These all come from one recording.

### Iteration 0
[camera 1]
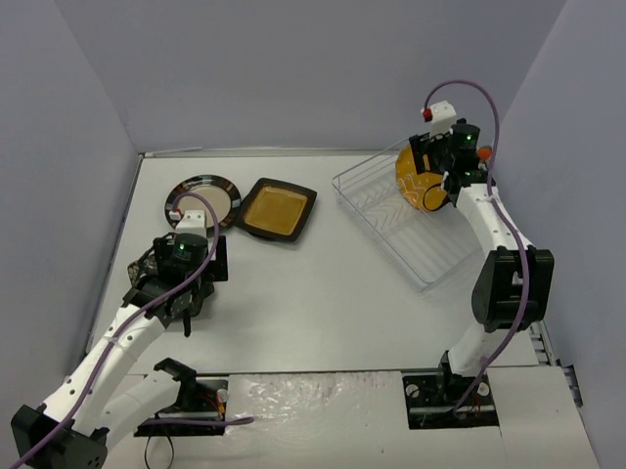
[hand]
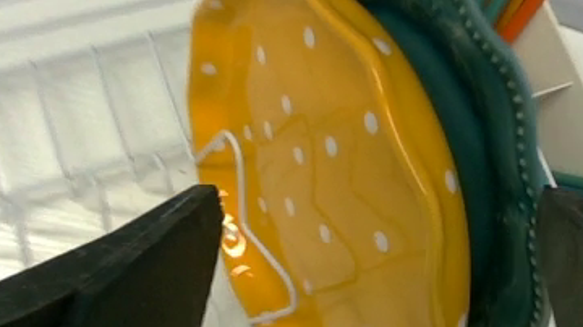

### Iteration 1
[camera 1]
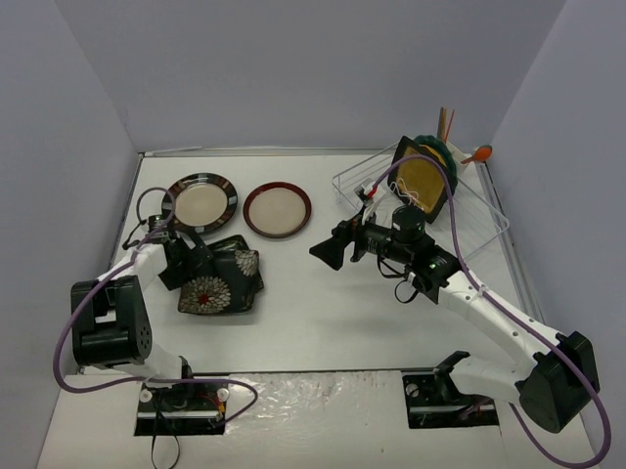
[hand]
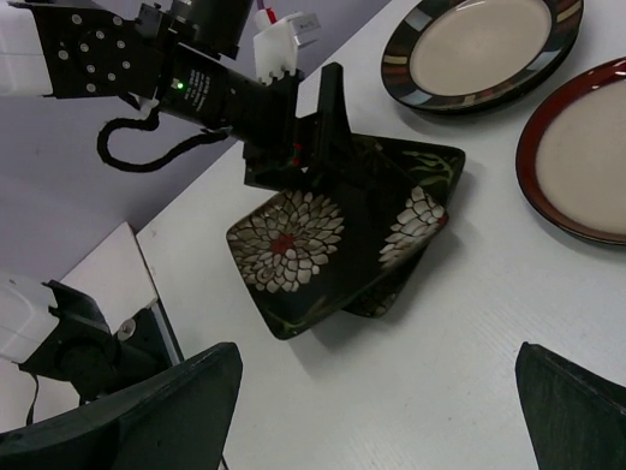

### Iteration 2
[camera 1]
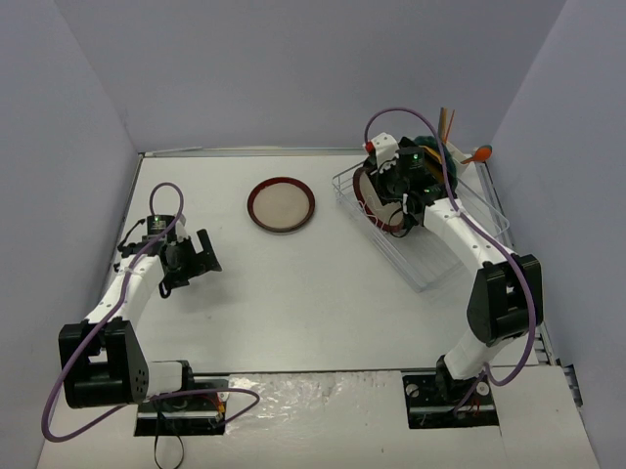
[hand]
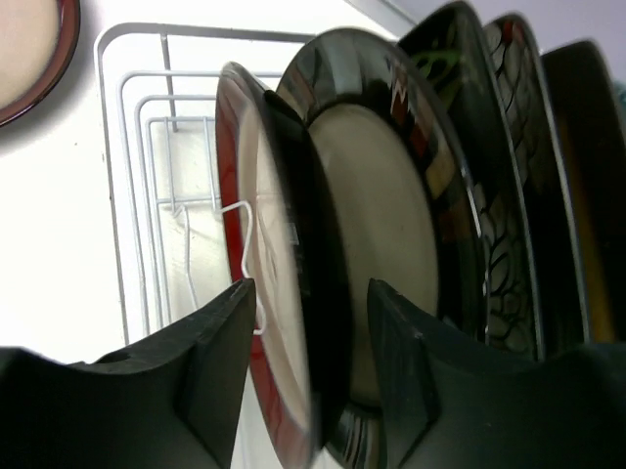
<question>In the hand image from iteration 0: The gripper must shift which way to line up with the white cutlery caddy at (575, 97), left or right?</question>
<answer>right</answer>
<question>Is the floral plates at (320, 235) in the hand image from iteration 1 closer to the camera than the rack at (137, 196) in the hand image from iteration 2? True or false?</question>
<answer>false</answer>
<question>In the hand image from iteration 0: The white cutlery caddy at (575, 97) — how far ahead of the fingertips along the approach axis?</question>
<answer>4 inches</answer>
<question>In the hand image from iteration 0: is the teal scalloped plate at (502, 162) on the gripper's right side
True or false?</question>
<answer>true</answer>
